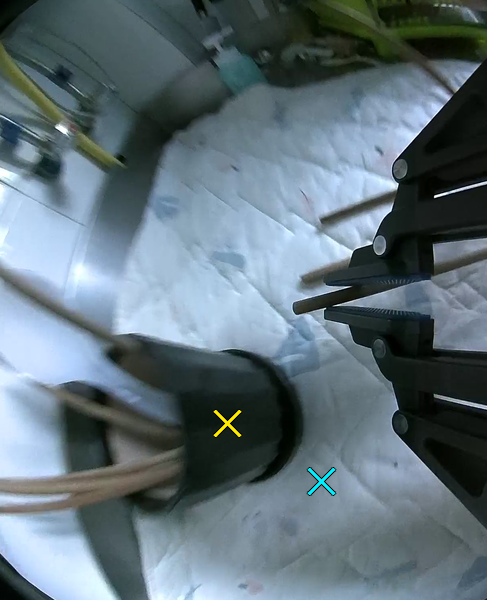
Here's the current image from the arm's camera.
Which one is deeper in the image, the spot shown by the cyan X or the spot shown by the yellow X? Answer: spot shown by the cyan X
